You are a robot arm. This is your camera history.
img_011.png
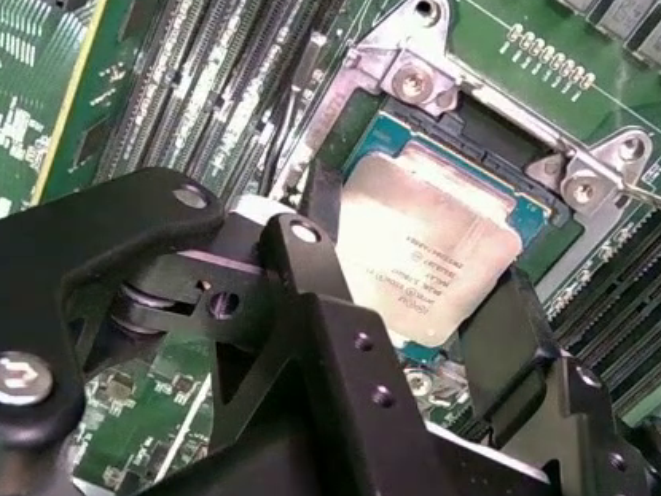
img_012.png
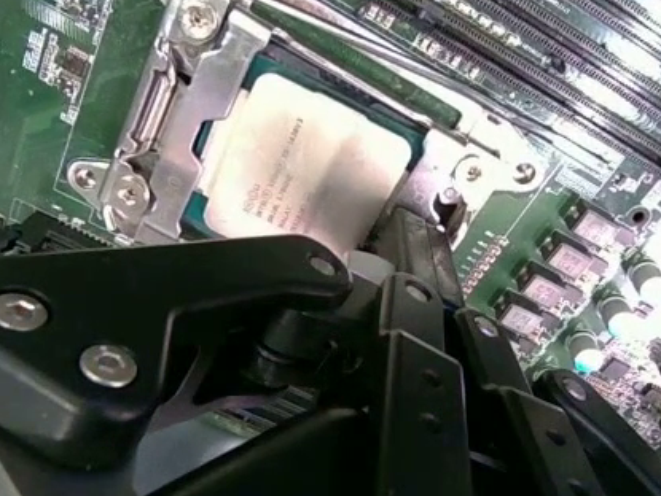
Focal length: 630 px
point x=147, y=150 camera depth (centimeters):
15.5
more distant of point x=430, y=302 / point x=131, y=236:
point x=131, y=236
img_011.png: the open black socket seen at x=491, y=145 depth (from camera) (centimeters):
14.7
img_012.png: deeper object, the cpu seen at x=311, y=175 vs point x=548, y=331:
point x=548, y=331
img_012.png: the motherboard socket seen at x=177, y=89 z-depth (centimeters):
14.8
